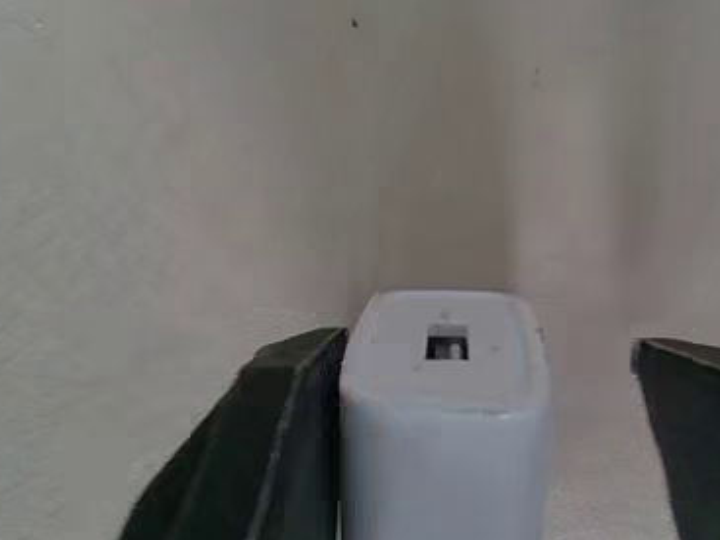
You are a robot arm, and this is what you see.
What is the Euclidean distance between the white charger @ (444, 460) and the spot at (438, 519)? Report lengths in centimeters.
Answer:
about 0.7cm
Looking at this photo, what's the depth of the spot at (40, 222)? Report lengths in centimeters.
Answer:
about 11.7cm
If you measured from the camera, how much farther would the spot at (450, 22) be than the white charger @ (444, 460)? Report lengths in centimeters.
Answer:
about 2.4cm
